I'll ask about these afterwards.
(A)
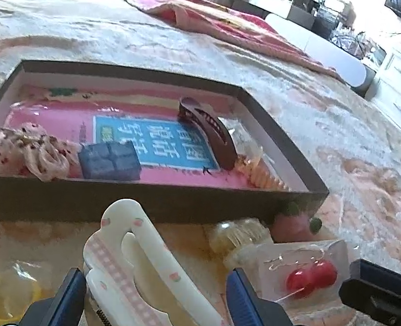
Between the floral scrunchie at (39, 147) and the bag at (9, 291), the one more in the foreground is the bag.
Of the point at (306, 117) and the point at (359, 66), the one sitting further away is the point at (359, 66).
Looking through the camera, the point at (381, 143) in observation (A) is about 0.632m away.
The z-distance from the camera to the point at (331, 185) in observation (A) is 0.366m.
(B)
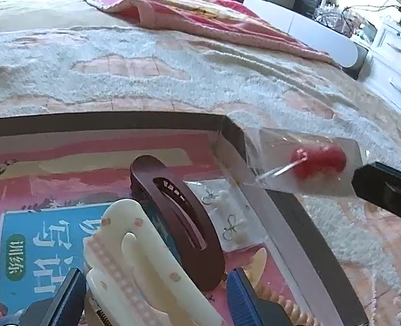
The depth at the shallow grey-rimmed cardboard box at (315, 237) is 0.190m.
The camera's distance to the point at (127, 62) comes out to 0.445m.
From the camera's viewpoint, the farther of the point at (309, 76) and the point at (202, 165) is the point at (309, 76).
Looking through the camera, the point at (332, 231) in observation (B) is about 0.260m away.
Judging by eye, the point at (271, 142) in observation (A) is 0.350m from the camera.
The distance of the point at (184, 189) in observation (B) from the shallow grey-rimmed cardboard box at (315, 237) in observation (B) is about 0.098m.
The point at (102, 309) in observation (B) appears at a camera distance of 0.089m.
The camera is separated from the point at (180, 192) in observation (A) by 0.198m.
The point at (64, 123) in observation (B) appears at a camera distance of 0.236m.
